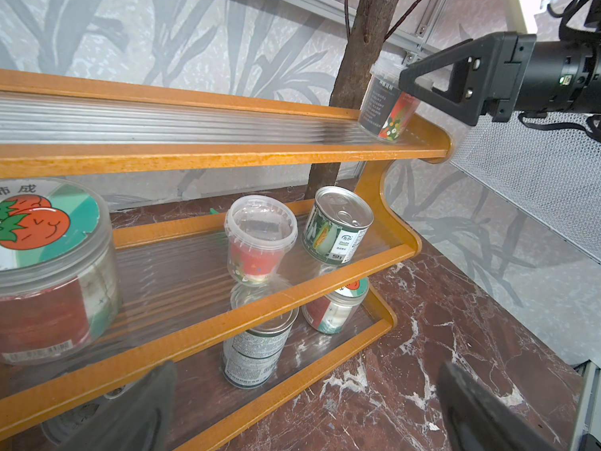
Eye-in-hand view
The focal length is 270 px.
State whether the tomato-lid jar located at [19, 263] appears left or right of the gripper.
Hmm, left.
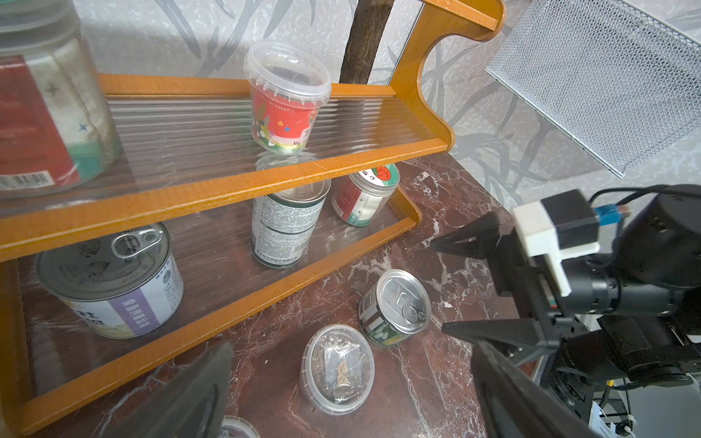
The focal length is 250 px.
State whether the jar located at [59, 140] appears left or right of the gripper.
Hmm, left.
